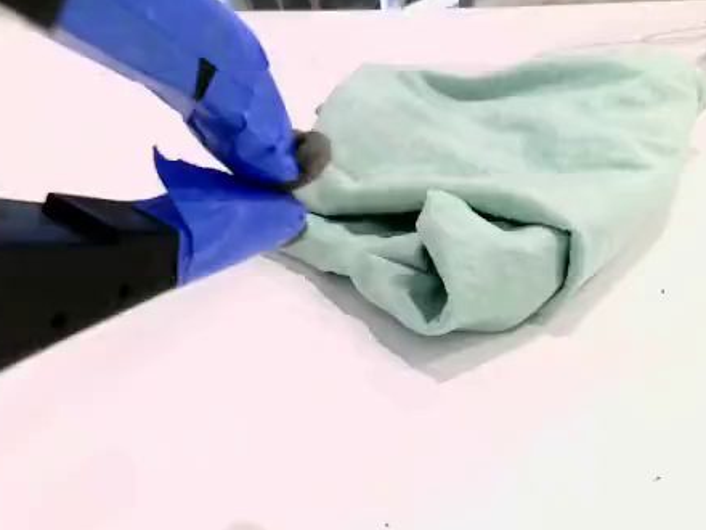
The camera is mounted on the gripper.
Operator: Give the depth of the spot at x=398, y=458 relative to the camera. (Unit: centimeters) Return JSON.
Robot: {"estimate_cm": 16}
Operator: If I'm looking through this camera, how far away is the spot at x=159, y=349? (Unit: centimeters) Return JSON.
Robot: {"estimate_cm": 21}
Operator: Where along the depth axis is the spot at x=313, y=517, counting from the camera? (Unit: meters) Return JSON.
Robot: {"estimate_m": 0.15}
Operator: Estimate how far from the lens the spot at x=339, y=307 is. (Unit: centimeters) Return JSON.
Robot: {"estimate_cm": 21}
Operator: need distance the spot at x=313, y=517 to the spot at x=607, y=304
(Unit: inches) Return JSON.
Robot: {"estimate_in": 4}
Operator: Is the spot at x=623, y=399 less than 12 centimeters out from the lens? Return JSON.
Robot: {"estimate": false}
